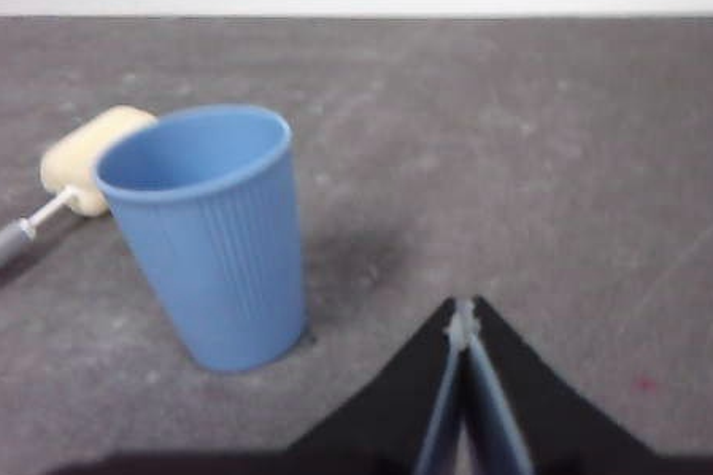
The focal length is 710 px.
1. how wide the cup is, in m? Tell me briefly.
Probably around 0.065m.
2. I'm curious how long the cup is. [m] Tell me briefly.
Estimated 0.119m.
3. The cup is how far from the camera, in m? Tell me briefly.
I'd say 0.263m.
